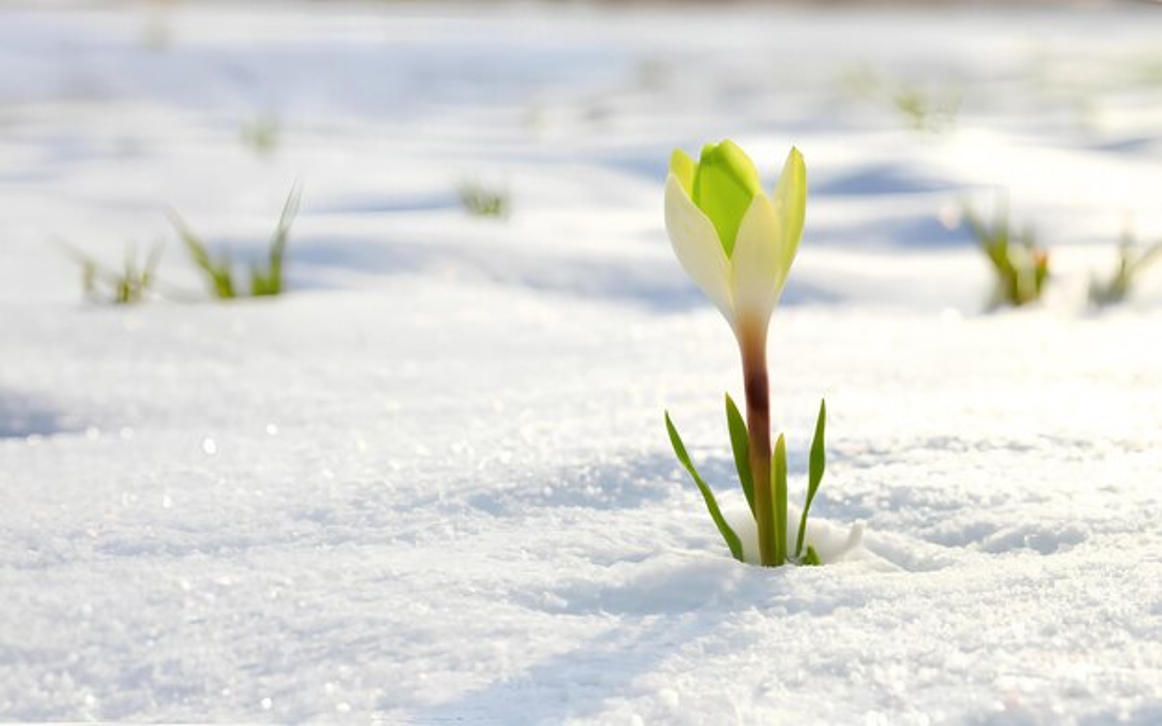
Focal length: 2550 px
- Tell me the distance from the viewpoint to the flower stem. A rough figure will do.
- roughly 67 centimeters
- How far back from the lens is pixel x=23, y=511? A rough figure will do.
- roughly 75 centimeters
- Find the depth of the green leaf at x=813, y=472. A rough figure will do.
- roughly 67 centimeters
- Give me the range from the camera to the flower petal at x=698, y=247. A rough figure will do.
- roughly 65 centimeters
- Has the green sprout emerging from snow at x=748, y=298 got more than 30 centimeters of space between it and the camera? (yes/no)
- yes
